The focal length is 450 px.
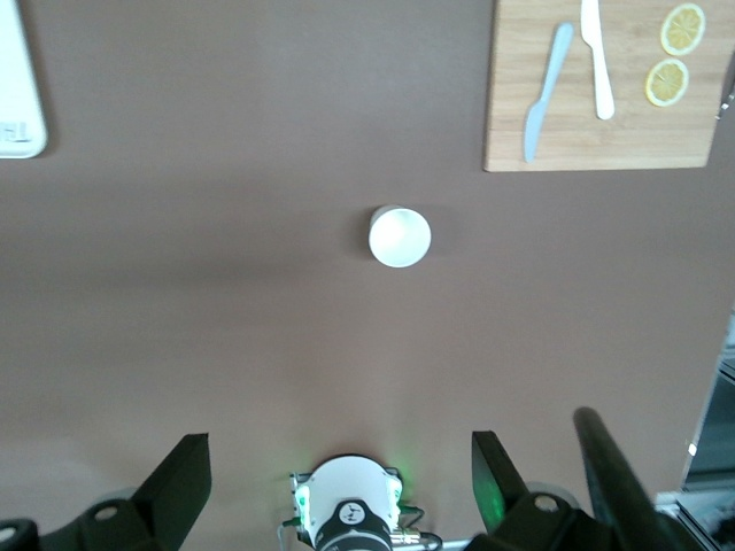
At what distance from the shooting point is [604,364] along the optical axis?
0.761 metres

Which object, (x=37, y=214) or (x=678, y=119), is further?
(x=678, y=119)

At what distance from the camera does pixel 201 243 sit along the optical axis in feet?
2.024

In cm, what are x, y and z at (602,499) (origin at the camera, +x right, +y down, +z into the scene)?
(5.7, 5.4, 10.7)

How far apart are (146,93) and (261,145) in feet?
0.490

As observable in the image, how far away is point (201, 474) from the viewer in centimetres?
14.3

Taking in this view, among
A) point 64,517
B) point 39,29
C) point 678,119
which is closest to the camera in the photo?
point 39,29

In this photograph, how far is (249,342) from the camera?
2.220ft

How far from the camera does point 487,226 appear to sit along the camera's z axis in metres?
0.654

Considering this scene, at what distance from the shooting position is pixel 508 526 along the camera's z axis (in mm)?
96

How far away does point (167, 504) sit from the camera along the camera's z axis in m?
0.118

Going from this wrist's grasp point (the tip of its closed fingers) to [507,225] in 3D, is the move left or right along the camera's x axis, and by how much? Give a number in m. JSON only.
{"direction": "right", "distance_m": 0.213}

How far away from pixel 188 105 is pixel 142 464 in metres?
0.576

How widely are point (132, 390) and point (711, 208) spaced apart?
93.9 centimetres

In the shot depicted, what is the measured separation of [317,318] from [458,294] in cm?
22.0

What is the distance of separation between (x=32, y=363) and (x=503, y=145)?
748 mm

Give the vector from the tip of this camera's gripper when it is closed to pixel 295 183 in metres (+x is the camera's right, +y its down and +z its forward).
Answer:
(-0.090, -0.188, 0.440)

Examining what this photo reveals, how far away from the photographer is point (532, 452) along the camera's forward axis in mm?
813

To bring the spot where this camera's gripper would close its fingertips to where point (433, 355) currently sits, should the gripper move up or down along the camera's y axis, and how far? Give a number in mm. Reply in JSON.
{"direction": "down", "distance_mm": 66}

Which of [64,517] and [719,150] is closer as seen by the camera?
[719,150]

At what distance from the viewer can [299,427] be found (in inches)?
29.10

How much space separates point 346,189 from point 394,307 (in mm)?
193

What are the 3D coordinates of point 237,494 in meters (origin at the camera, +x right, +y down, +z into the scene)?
(-0.233, 0.381, 0.774)

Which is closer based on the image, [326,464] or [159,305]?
[159,305]

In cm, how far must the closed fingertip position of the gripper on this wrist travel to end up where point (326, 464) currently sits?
66.0

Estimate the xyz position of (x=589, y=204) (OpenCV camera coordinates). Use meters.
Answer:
(0.327, -0.108, 0.658)

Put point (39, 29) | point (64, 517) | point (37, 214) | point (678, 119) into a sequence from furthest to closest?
point (64, 517) > point (678, 119) > point (37, 214) > point (39, 29)
